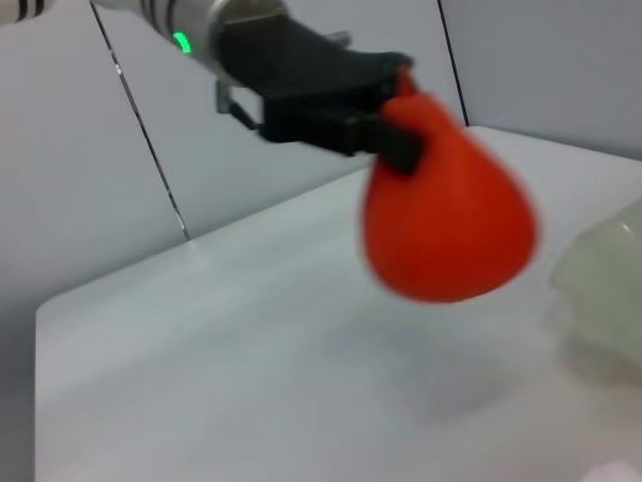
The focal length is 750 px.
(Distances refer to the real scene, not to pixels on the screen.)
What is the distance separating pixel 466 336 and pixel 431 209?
0.682ft

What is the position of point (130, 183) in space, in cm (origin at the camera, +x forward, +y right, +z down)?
(87.7, -22.4, -6.8)

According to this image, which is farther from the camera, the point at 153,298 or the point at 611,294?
the point at 153,298

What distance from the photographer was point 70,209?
33.92 inches

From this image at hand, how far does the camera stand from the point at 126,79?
842mm

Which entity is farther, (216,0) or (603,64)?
(603,64)

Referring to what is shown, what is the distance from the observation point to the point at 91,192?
2.835ft

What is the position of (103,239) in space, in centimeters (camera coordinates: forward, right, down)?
(88.5, -25.8, -0.2)

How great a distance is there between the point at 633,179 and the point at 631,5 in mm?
155

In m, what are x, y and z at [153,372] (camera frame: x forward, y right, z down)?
(0.632, -0.141, 0.111)

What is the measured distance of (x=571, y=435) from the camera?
1.377ft

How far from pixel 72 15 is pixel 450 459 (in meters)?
0.62

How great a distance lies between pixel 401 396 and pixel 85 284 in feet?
1.67

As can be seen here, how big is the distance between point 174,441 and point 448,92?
62.9cm

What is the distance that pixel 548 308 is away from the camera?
0.54 metres

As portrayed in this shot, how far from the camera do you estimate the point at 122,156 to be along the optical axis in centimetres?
86.5

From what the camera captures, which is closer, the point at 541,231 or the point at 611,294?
the point at 611,294

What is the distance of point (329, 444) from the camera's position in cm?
47.5

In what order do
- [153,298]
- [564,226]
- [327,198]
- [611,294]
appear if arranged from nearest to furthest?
[611,294], [564,226], [153,298], [327,198]

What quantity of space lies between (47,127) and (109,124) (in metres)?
0.07

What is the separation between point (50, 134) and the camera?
83.0 centimetres

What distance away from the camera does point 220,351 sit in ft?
2.07

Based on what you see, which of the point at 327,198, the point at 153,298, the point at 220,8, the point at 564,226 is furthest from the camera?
the point at 327,198
